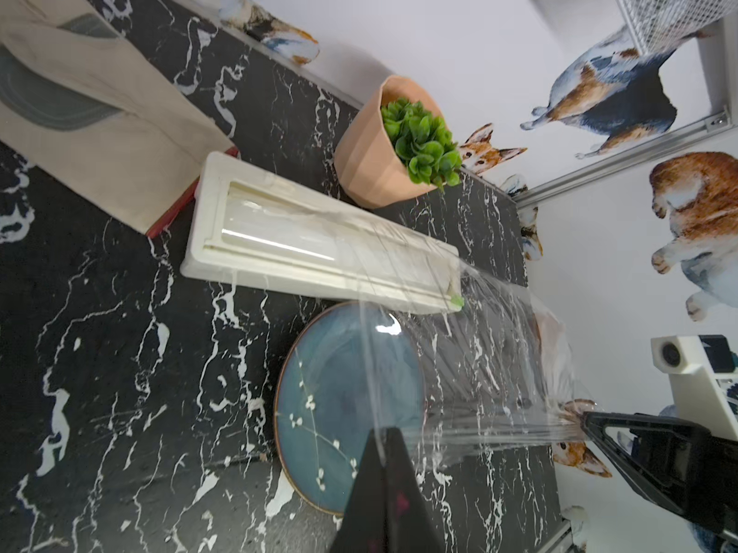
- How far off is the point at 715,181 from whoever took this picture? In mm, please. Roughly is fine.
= 542
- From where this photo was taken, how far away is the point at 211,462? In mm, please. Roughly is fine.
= 291
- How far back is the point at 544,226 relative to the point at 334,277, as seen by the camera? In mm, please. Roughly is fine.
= 462
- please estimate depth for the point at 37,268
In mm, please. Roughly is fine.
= 246
